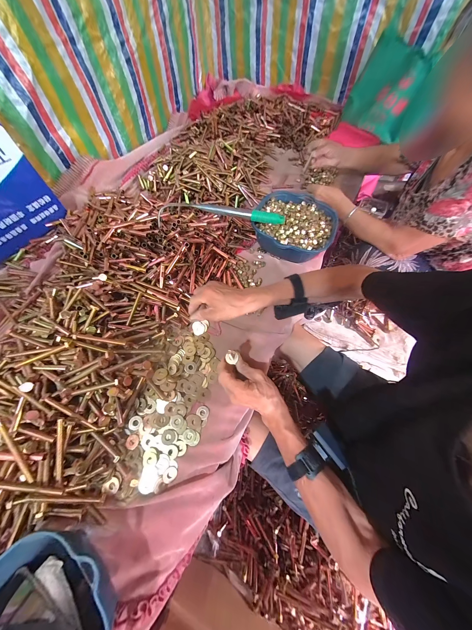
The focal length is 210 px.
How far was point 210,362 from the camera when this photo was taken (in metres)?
0.460

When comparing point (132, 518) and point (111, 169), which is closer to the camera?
point (132, 518)

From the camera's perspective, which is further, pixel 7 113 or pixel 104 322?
pixel 7 113

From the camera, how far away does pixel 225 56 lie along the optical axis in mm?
1025

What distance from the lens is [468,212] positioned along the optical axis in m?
0.469

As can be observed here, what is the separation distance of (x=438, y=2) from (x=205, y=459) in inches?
64.99

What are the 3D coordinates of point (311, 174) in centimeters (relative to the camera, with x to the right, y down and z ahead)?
(29.6, -54.7, 80.9)

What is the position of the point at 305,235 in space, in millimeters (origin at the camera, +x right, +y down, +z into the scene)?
(187, -212, 555)

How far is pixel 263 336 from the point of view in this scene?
1.609 ft

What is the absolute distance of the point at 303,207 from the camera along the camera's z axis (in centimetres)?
60.4

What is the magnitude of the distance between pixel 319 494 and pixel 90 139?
1.243 meters

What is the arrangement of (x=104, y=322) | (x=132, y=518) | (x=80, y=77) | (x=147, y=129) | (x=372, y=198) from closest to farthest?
(x=132, y=518) → (x=104, y=322) → (x=80, y=77) → (x=147, y=129) → (x=372, y=198)

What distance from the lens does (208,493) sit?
35.6cm

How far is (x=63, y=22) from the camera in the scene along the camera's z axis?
0.605 meters

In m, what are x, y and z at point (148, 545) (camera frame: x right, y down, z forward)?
(-0.135, 0.356, 0.320)

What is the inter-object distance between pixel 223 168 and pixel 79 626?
1.025m

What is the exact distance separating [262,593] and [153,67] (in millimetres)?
1801

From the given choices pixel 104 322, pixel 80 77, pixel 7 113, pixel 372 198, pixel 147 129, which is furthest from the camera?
pixel 372 198

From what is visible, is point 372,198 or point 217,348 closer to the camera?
point 217,348

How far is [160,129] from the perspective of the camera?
3.310 feet

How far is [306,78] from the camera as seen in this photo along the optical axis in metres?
1.009

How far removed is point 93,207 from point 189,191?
0.310 m

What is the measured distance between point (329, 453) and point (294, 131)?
1.219 m
